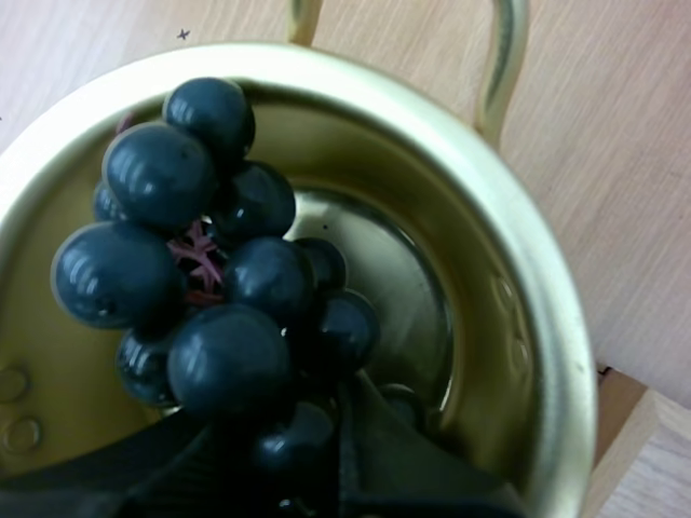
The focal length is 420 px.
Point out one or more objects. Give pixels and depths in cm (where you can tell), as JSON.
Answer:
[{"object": "pot", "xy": [518, 325], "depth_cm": 9.4}, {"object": "grapes", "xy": [211, 297]}]

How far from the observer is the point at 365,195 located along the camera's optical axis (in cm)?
15.2

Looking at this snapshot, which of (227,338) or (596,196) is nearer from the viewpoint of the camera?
(227,338)

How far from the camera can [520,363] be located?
0.316 ft

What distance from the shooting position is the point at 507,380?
106 mm

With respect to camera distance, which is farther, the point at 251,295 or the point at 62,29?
the point at 62,29

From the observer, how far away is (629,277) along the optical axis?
0.150 meters

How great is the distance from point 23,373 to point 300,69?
4.60 inches

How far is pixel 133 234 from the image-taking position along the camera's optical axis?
0.274 feet

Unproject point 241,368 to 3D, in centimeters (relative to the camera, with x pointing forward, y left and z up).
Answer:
(7.8, 2.0, -2.0)

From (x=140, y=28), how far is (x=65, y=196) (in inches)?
4.27

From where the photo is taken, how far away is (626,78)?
0.497 ft

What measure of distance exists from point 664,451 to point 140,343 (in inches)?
6.52

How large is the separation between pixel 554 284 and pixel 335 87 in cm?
6.3

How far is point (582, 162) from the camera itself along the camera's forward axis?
0.153m

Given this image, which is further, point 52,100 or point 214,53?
point 52,100

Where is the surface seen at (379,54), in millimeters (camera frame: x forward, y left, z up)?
(165, -12, 83)

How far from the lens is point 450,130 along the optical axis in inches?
3.47
